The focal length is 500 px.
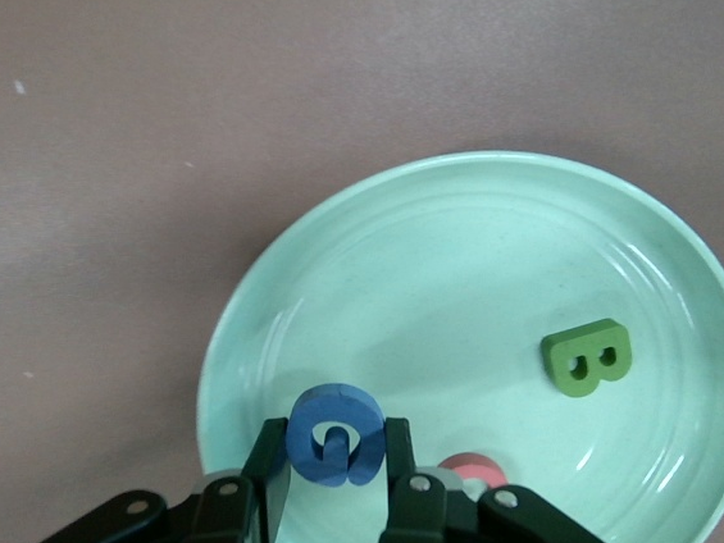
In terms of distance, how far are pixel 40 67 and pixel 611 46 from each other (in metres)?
0.20

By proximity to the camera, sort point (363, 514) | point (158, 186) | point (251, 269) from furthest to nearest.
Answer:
point (363, 514) → point (158, 186) → point (251, 269)

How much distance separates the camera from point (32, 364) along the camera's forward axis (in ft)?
0.65

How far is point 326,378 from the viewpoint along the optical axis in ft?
0.64

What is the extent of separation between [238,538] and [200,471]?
0.429ft

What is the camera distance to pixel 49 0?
0.545 ft

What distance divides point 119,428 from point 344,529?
0.335 feet

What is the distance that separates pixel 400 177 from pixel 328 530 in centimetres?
14.9

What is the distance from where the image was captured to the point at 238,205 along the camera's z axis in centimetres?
18.3

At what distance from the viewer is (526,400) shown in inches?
7.75

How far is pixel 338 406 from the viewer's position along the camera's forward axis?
152 mm

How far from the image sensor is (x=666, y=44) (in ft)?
0.55

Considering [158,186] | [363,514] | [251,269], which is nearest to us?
[251,269]

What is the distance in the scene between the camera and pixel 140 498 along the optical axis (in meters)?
0.11

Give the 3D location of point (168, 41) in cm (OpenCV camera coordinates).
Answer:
(-6.6, -7.9, 16.9)

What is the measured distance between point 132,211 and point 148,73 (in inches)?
1.95

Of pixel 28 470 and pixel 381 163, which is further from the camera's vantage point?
pixel 28 470

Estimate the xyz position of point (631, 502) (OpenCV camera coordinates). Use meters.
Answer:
(0.110, 0.095, 0.201)

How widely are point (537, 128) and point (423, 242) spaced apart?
58 millimetres

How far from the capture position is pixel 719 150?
0.579 ft

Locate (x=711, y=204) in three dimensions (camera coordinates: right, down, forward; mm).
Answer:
(131, -25, 181)

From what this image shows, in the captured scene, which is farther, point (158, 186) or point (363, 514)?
point (363, 514)

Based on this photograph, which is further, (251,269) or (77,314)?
(77,314)
